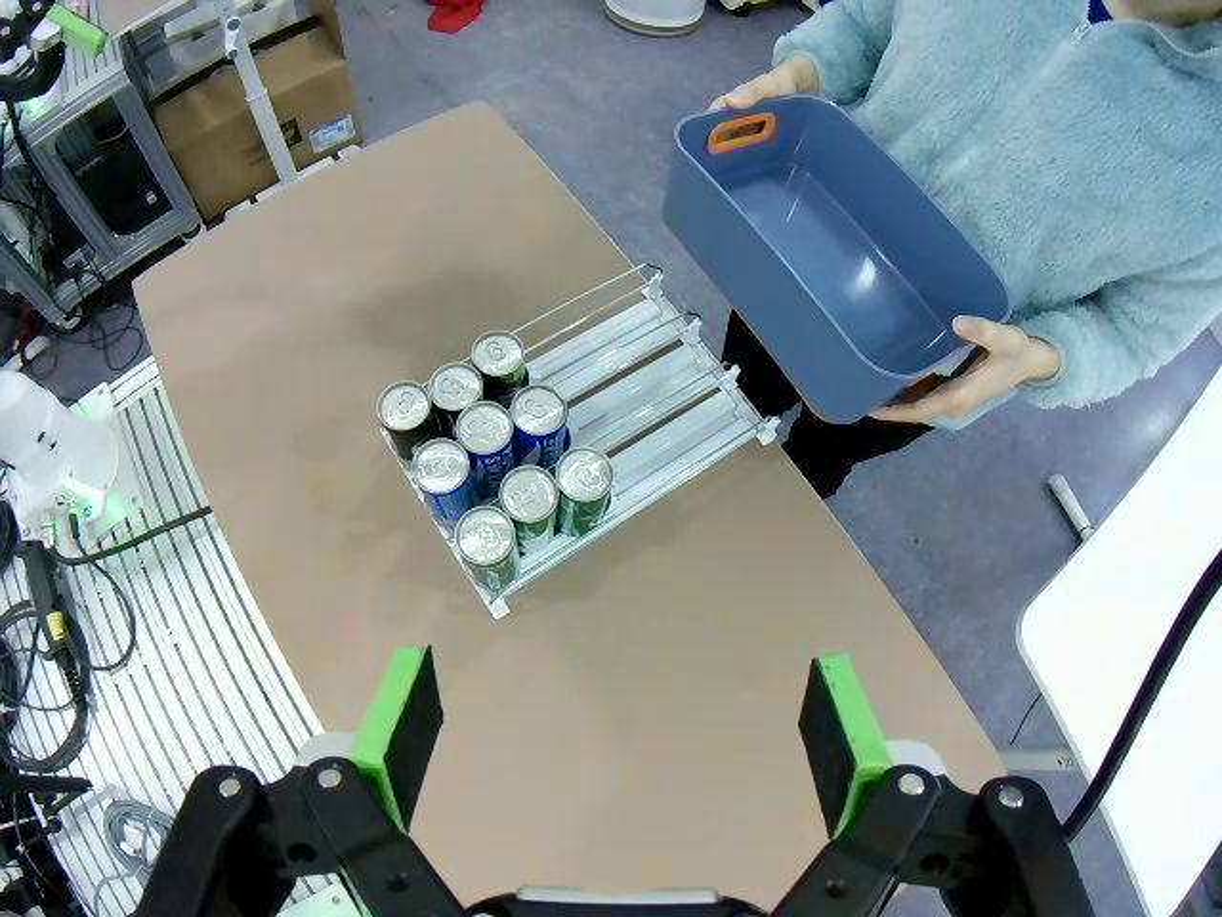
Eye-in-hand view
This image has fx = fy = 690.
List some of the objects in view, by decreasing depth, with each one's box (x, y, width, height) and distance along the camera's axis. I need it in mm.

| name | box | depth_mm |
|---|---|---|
| brown cardboard box | [155, 21, 206, 199] | 1543 |
| white can rack | [468, 266, 311, 353] | 788 |
| white table | [11, 359, 312, 558] | 754 |
| white table | [1018, 373, 204, 544] | 749 |
| black soda can | [430, 361, 53, 76] | 637 |
| black soda can | [376, 380, 63, 82] | 624 |
| blue soda can | [510, 386, 57, 84] | 617 |
| blue soda can | [454, 401, 62, 96] | 607 |
| green soda can | [556, 449, 57, 88] | 603 |
| green soda can | [498, 466, 61, 88] | 591 |
| blue soda can | [411, 439, 66, 90] | 591 |
| green soda can | [454, 506, 65, 88] | 575 |

